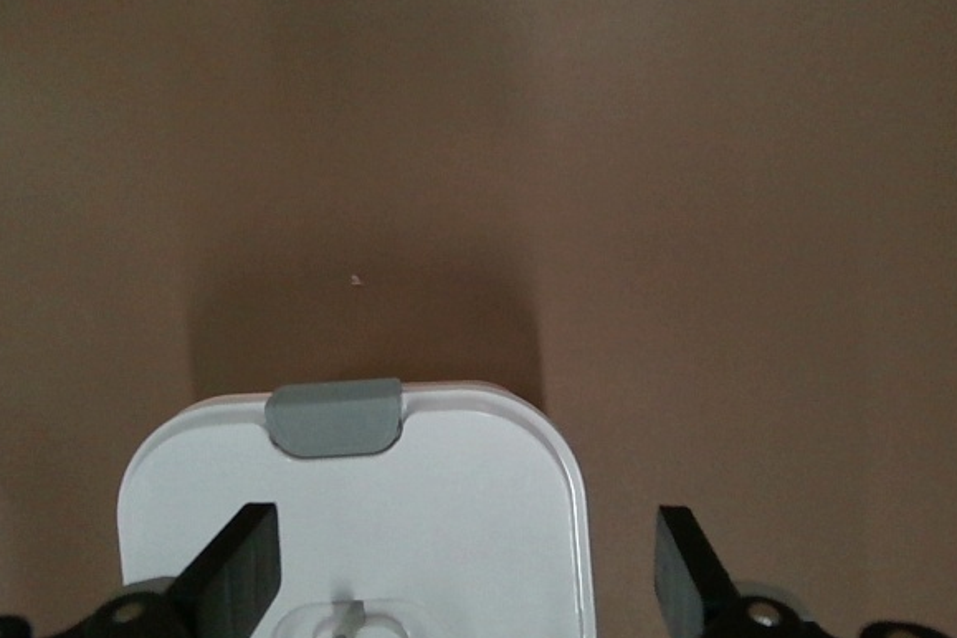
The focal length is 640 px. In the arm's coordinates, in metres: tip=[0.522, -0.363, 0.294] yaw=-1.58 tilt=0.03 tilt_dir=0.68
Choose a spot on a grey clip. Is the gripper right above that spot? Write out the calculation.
Grey clip: at (334, 417)
Spot straight below the gripper: (491, 409)
Gap right in the image ~ -0.074 m
Gap up in the image ~ -0.002 m
Image right, in the arm's axes = (cos(yaw), sin(yaw)) = (cos(-1.58), sin(-1.58)) = (-0.009, -1.000)
Image up, in the arm's axes = (-sin(yaw), cos(yaw)) = (1.000, -0.009)
Move = gap right * image right + gap up * image up = -0.074 * (-0.009, -1.000) + (-0.002) * (1.000, -0.009) = (-0.001, 0.074) m
Goal = tip + move = (0.522, -0.363) + (-0.001, 0.074) = (0.521, -0.289) m
Distance to move = sqrt((-0.001)**2 + 0.074**2) = 0.074 m
Lined up (within 0.02 m)? 0.074 >= 0.02, so no
